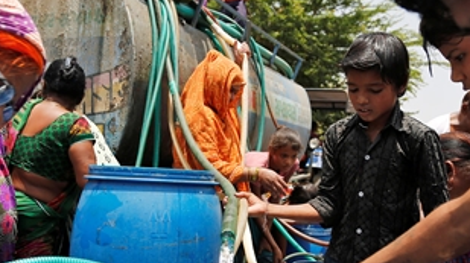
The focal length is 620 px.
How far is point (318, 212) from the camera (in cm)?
223.5
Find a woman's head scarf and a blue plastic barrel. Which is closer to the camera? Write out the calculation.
Woman's head scarf: at (213, 116), depth ≈ 304.5 cm
Blue plastic barrel: at (148, 251), depth ≈ 185.0 cm
Comparison: 185.0 < 304.5
Closer to the camera: blue plastic barrel
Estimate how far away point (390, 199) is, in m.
2.098
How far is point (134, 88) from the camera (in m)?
2.979
